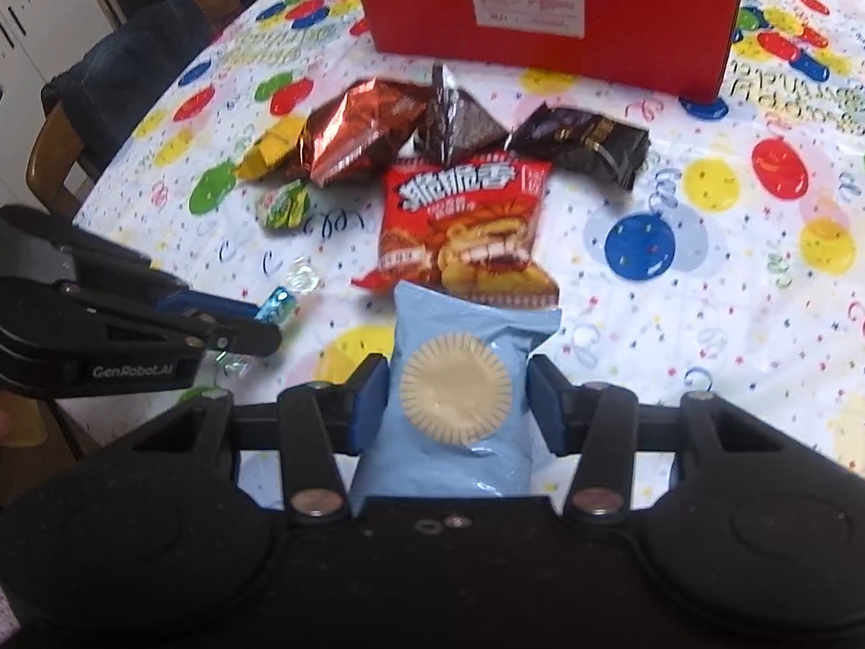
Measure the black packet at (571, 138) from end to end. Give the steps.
Real size ~ 7.6 cm
Endpoints: (523, 122), (643, 162)
Size in pixels = sqrt((643 - 523)**2 + (162 - 122)**2) = 126 px
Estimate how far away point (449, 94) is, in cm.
26.5
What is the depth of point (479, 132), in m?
0.273
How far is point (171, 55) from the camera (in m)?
0.577
